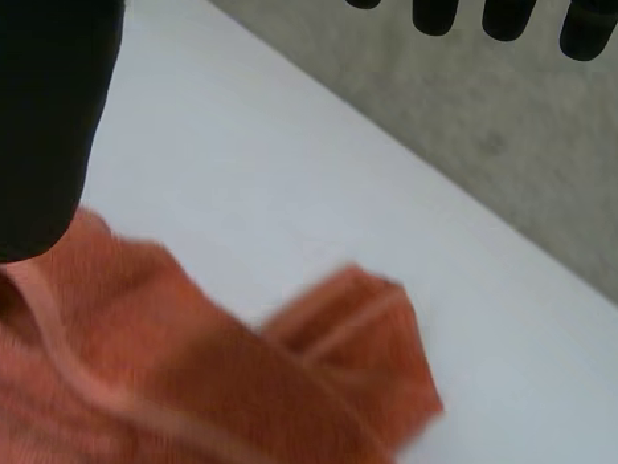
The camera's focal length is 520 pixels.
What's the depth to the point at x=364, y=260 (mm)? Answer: About 445mm from the camera.
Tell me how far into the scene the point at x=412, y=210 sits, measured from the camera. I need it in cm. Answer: It's about 55.5cm away.
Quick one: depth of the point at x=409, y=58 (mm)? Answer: The point at x=409, y=58 sits about 645mm away.
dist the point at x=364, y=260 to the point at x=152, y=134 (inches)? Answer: 8.4in
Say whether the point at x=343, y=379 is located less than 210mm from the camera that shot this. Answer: nope
